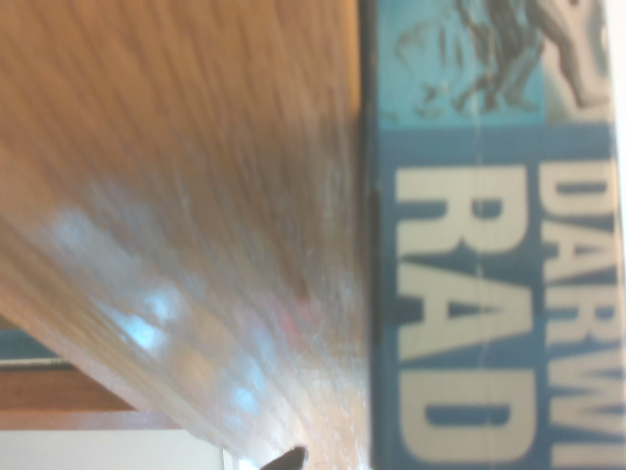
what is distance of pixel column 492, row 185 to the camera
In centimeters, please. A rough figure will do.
About 7 cm from the camera.

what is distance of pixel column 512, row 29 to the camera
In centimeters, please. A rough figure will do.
About 7 cm from the camera.

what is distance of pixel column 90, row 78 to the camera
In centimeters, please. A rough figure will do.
About 7 cm from the camera.

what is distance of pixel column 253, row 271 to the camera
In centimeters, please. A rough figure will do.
About 11 cm from the camera.

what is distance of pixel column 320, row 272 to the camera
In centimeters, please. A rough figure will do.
About 11 cm from the camera.

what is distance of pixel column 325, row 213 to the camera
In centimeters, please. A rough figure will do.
About 9 cm from the camera.

